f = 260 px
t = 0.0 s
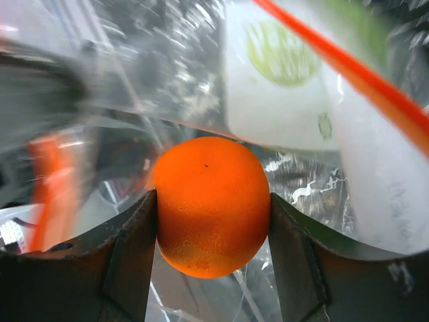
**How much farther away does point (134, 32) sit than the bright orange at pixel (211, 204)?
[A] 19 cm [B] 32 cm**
A

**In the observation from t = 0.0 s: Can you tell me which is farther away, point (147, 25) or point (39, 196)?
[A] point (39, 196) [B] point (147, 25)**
B

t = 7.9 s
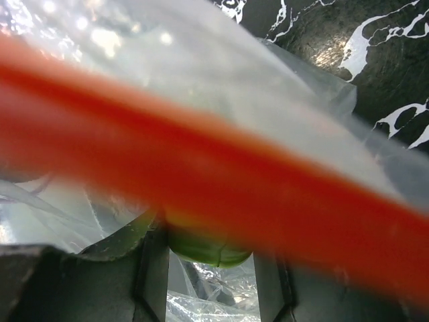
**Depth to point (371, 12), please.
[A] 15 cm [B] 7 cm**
A

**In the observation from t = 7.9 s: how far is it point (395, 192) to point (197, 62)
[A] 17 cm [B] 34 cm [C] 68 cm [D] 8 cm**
A

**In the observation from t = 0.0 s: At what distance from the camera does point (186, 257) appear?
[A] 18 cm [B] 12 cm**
B

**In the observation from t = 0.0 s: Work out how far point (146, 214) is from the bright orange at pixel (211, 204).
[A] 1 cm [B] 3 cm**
B

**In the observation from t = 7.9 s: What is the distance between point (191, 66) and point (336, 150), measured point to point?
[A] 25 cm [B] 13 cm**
B

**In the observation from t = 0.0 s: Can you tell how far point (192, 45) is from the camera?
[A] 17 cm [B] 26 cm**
B

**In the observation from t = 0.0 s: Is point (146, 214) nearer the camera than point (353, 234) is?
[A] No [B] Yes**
B

